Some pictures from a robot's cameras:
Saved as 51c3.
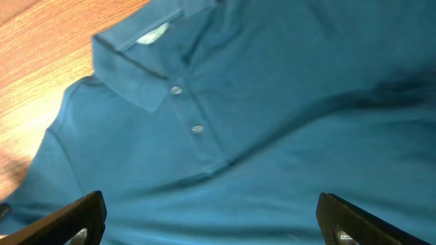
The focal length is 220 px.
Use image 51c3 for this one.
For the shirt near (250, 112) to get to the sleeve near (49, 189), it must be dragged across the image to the left.
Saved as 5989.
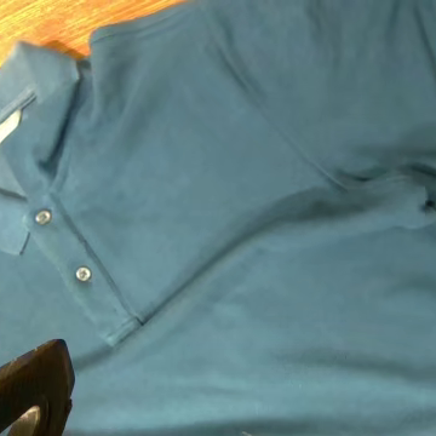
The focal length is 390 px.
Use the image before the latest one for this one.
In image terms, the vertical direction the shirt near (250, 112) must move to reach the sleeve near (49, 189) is down.
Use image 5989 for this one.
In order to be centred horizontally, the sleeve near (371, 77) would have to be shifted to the left.
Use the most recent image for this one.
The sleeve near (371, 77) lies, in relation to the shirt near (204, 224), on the right side of it in the image.
